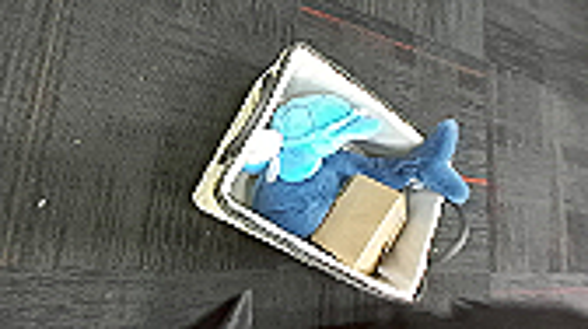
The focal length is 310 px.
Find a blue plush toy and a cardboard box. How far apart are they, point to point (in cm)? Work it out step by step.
Blue plush toy: pixel (316, 162), depth ≈ 46.7 cm
Cardboard box: pixel (362, 222), depth ≈ 48.8 cm
Gap across the image ≈ 11.7 cm
Depth gap = 48.8 - 46.7 = 2.1 cm
Straight-line distance = sqrt(gap across the image^2 + depth gap^2) = sqrt(11.7^2 + 2.1^2) = 11.9 cm
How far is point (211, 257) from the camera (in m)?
0.567
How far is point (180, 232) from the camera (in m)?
0.550
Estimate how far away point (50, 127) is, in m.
0.489
